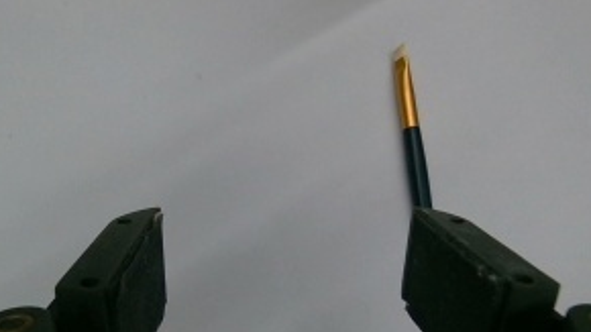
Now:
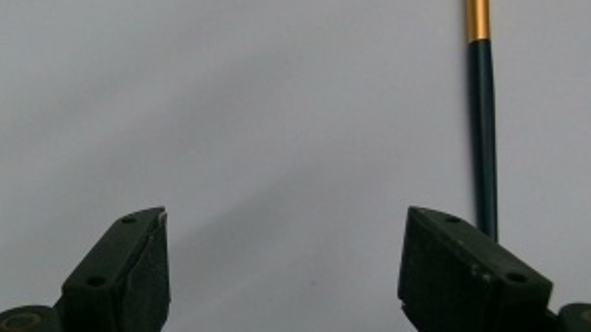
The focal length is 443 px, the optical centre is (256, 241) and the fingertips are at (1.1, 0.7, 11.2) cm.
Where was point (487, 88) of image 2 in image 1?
[421, 165]
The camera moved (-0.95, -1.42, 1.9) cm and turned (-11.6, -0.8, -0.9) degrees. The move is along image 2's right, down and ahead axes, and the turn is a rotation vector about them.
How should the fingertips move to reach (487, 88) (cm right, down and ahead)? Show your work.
Same point in image 1: (421, 165)
Lens distortion: small
Without the rotation = (421, 165) rotated by (11.6, 0.8, 0.9) degrees = (440, 70)
Parallax in x = 440 - 487 = -47 px
Pixels from centre = 440 - 256 = 184 px
Depth = (focal length * move right - pixels from centre * move ahead) / parallax = (443 * (-0.95) - 184 * 1.9) / (-47) = (-420.85 - 349.6) / (-47) = -770.45 / (-47) = 16.4 cm
Right of the camera ~ 8.7 cm
Down from the camera ~ -5.7 cm
Offset = (right, down, depth) - fingertips = (8.7, -5.7, 16.4) - (1.1, 0.7, 11.2) = (7.6, -6.4, 5.2) cm
Is that point where the fingertips would close? no
